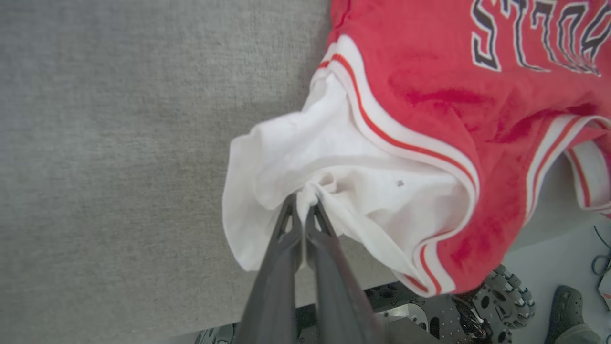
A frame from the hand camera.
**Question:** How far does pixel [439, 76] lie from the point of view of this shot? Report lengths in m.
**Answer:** I'd estimate 0.118 m.

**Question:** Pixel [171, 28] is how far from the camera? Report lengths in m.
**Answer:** Approximately 0.094 m.

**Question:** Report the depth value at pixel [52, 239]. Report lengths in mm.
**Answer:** About 96 mm.

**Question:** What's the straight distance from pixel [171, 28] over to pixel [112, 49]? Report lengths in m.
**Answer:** Looks like 0.025 m.

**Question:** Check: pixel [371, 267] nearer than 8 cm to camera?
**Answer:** Nope.

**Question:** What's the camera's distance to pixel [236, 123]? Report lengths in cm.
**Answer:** Approximately 10.4 cm.

